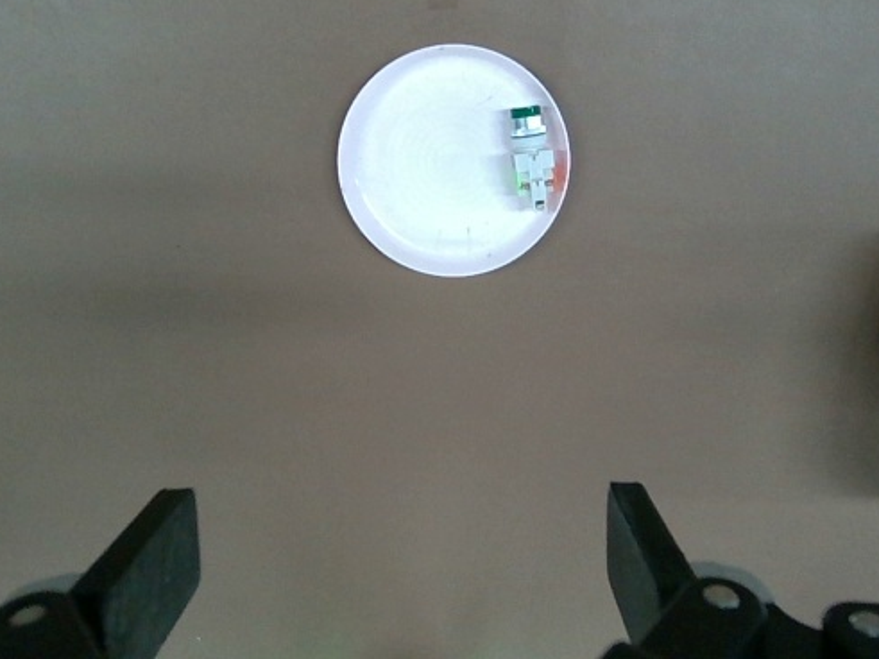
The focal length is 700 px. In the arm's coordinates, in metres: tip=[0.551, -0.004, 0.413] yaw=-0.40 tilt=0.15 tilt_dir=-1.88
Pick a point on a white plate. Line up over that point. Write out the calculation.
White plate: at (432, 197)
Going straight down, the gripper lands at: (431, 195)
Gap right in the image ≈ 0.001 m
Gap up in the image ≈ -0.002 m
Image right, in the arm's axes = (cos(yaw), sin(yaw)) = (cos(-0.40), sin(-0.40)) = (0.921, -0.389)
Image up, in the arm's axes = (-sin(yaw), cos(yaw)) = (0.389, 0.921)
Move = gap right × image right + gap up × image up = 0.001 × (0.921, -0.389) + (-0.002) × (0.389, 0.921) = (0.000, -0.002) m
New position = tip + move = (0.551, -0.004) + (0.000, -0.002) = (0.551, -0.006) m
Distance to move = √(0.000² + (-0.002)²) = 0.002 m
Already lined up (within 0.02 m)? 0.002 < 0.02, so yes
